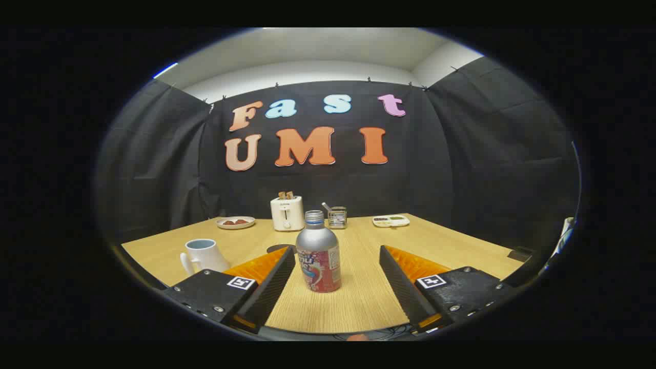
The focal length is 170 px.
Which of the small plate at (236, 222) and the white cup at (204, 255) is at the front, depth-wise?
white cup
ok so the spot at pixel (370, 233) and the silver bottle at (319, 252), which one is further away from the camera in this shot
spot at pixel (370, 233)
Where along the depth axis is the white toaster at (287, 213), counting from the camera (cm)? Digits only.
66.6
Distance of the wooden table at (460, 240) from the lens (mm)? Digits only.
377
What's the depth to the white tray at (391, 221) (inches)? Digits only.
27.9
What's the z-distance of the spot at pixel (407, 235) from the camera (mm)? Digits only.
530
